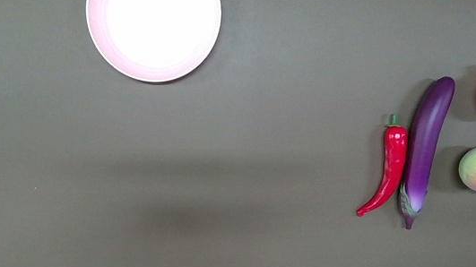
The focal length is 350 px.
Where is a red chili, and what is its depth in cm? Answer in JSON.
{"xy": [395, 133], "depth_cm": 53.9}
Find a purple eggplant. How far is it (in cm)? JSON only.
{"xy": [433, 107], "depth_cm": 52.3}
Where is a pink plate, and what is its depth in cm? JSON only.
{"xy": [151, 4], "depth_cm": 51.9}
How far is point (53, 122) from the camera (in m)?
0.555
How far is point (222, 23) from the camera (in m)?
0.531
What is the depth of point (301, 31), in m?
0.534
